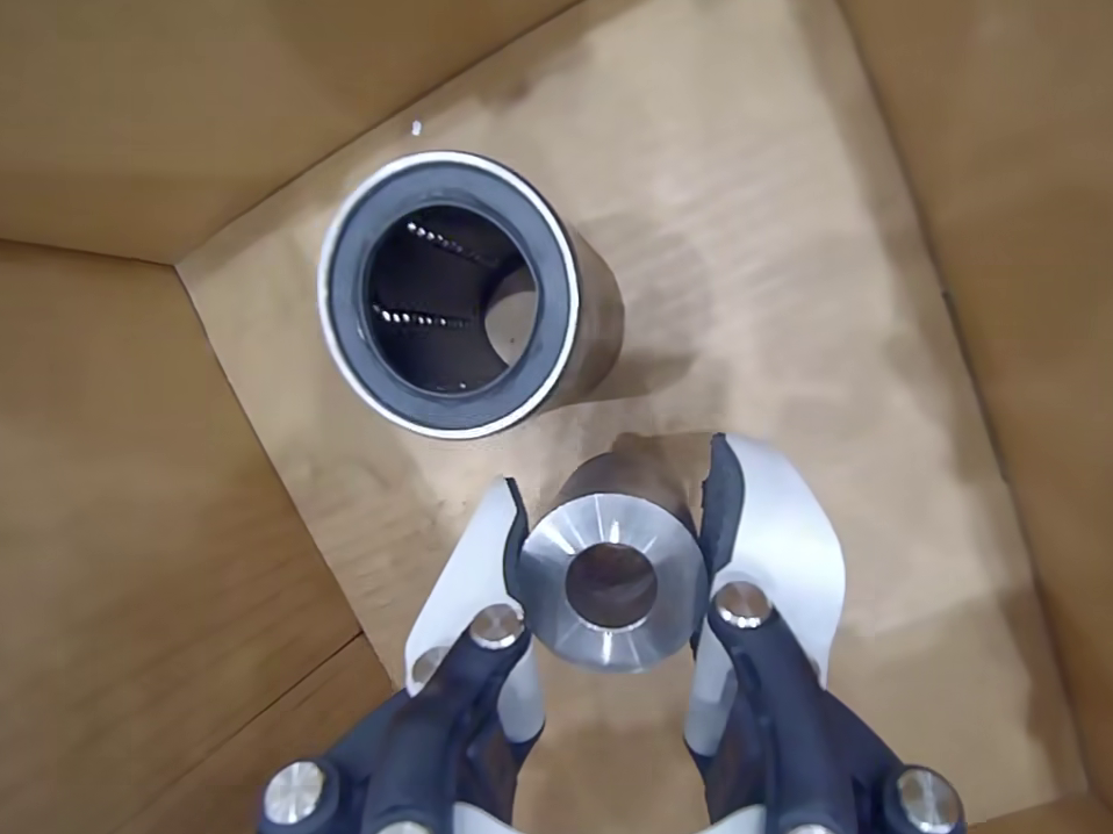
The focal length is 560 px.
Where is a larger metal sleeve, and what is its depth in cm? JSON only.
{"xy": [454, 293], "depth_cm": 13.8}
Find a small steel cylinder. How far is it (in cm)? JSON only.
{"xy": [605, 591], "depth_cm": 11.4}
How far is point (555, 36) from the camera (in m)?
0.148
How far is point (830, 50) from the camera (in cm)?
14.0
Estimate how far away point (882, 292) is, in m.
0.152
